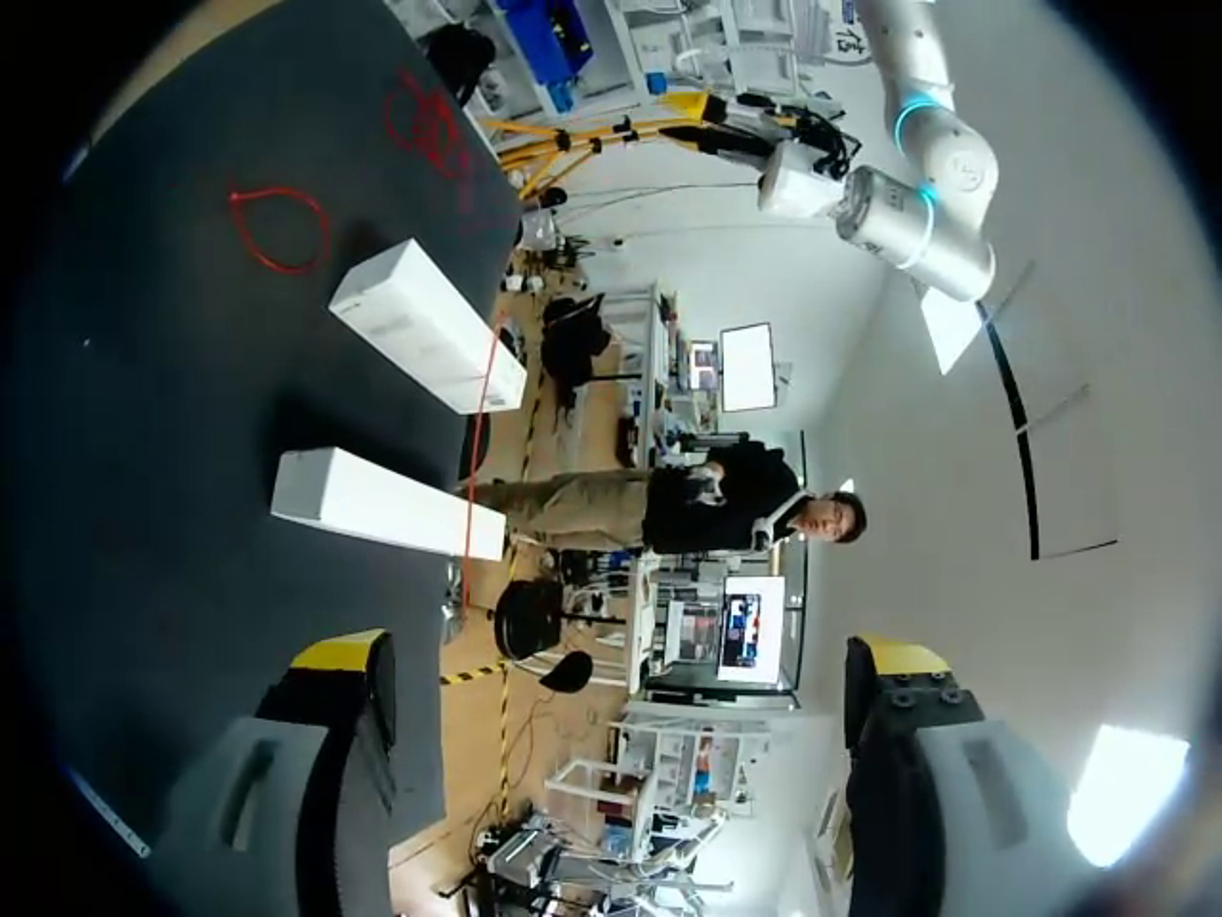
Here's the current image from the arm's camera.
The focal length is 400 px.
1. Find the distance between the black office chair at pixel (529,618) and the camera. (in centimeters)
148.4
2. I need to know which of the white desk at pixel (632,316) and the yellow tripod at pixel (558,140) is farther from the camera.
white desk
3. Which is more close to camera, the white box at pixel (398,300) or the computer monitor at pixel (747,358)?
white box
